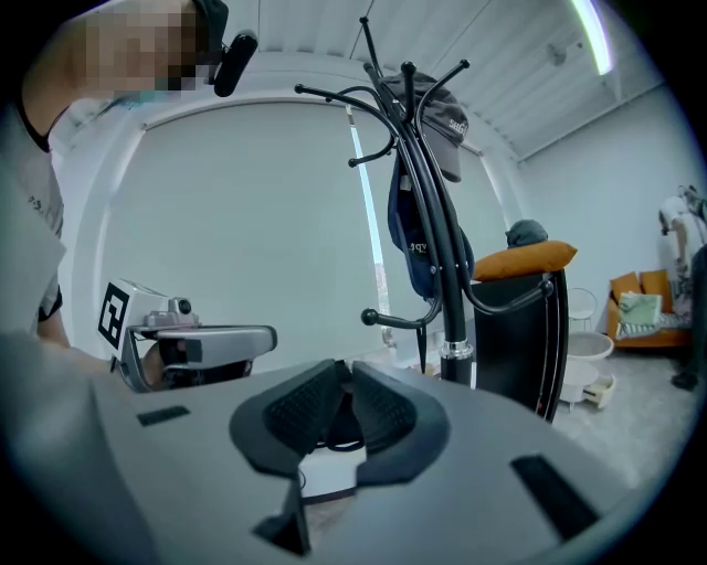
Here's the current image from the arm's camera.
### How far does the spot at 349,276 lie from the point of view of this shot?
84.0 cm

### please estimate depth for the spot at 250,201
74.0 cm

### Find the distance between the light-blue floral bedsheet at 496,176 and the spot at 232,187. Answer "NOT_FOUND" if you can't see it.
NOT_FOUND

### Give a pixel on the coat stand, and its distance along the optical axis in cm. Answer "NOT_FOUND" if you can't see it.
444,276, 21.5 cm

